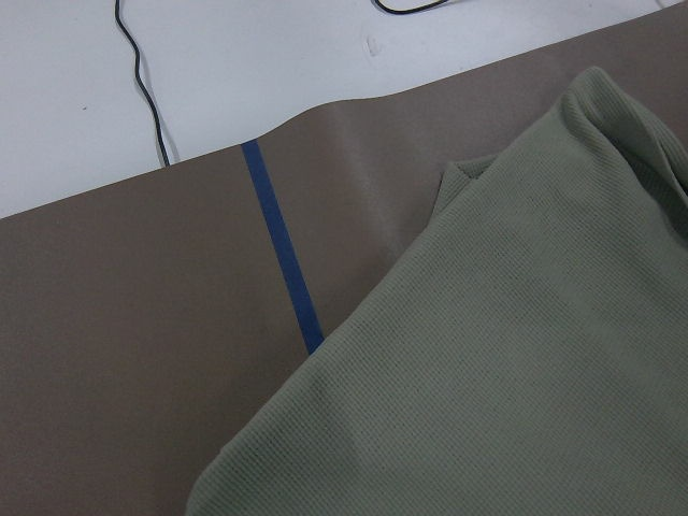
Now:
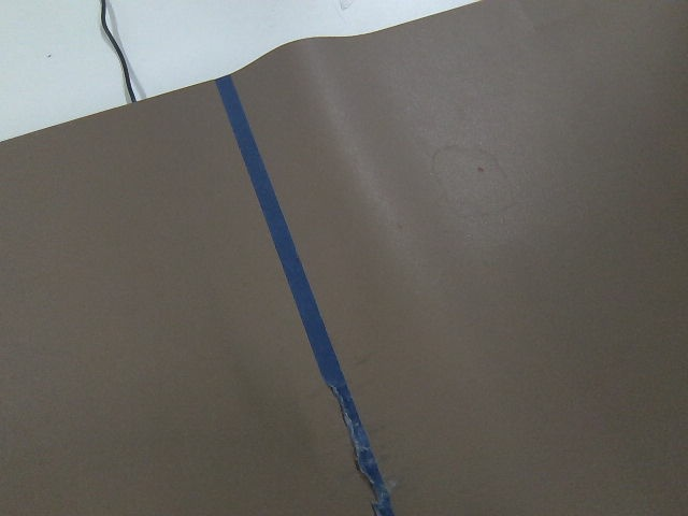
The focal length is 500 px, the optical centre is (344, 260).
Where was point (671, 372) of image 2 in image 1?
out of view
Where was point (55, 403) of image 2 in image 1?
[74, 483]
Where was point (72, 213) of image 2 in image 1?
[97, 283]
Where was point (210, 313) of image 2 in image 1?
[230, 391]
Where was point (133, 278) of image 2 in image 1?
[155, 352]
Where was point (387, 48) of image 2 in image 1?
[415, 109]
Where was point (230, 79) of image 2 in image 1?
[256, 143]
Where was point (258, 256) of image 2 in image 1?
[280, 330]
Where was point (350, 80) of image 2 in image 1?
[377, 143]
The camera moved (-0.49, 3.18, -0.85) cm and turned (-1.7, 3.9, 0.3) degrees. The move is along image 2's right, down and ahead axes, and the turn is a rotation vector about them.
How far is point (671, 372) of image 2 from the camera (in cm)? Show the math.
In image 1: out of view, so can't triangulate
Depth ≈ 25.0 cm
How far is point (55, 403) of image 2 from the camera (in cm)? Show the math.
In image 1: (74, 483)
Lens distortion: small
Without the rotation = (74, 483) rotated by (1.7, -3.9, -0.3) degrees = (33, 475)
Shift in y = 475 − 403 = 72 px
Pixels from centre = 475 − 260 = 215 px
Depth = (focal length × move down − pixels from centre × move ahead) ÷ shift = (500 × 3.18 − 215 × (-0.85)) ÷ 72 = (1590 − (-182.75)) ÷ 72 = 1772.75 ÷ 72 = 24.6 cm
